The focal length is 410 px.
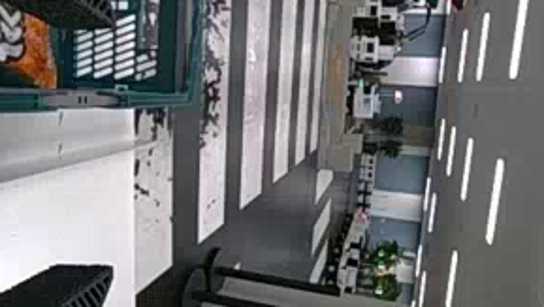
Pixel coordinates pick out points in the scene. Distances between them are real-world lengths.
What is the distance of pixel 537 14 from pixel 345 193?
7776mm

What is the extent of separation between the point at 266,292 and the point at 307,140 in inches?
116.59

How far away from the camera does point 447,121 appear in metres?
11.538

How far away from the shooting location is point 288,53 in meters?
4.252

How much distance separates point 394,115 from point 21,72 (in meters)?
15.008

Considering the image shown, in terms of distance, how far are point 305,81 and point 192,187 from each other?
3.080m

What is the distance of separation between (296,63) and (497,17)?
14.727ft

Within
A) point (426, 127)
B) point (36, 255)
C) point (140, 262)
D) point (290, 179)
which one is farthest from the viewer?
point (426, 127)

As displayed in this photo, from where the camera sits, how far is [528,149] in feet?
15.812

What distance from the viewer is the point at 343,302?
116.45 inches

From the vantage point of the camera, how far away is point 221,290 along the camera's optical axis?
3.132 m

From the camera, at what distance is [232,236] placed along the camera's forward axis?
3230mm

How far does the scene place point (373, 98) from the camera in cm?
934.1

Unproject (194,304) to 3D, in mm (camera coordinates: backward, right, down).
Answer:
(-2564, -485, 945)

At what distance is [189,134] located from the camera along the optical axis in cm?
235.7

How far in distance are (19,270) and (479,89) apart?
8.665 m

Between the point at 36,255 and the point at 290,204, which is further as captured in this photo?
the point at 290,204

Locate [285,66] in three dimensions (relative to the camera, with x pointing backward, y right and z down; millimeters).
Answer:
(-4206, 134, -896)

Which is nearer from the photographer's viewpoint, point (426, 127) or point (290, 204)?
point (290, 204)

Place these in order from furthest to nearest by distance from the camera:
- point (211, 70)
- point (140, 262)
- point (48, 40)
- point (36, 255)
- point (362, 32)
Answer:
point (362, 32)
point (211, 70)
point (140, 262)
point (36, 255)
point (48, 40)

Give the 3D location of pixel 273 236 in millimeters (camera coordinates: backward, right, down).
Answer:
(-4509, 19, 910)

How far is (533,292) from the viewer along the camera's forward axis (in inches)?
166.16

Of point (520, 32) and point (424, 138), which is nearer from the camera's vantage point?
point (520, 32)
